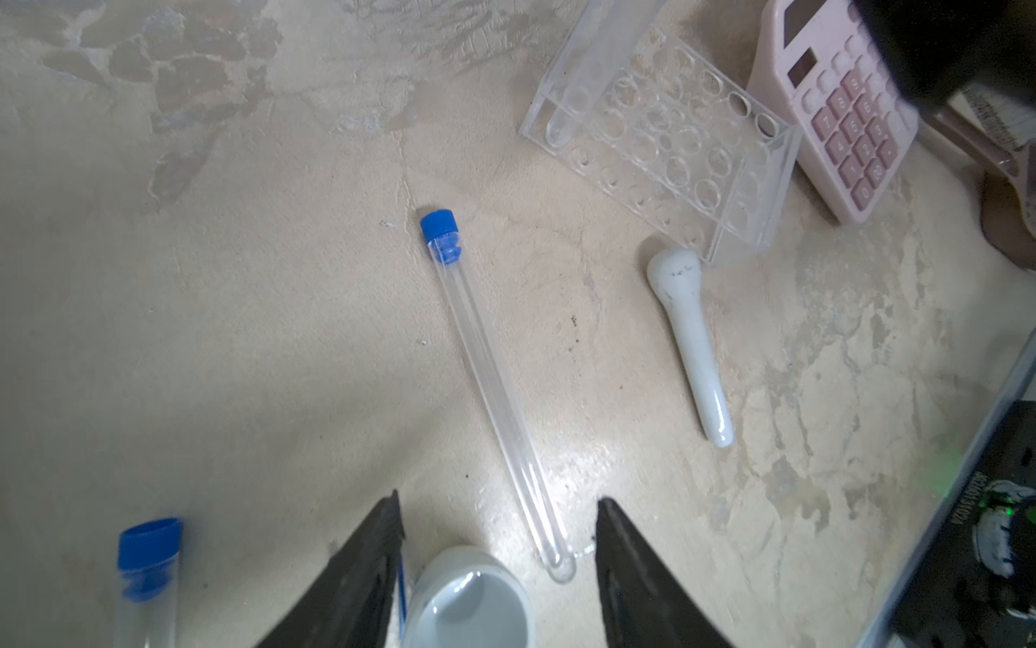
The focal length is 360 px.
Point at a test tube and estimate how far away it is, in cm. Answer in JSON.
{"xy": [437, 223], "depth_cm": 16.1}
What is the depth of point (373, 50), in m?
0.180
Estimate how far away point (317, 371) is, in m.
0.152
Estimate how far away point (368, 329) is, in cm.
15.9
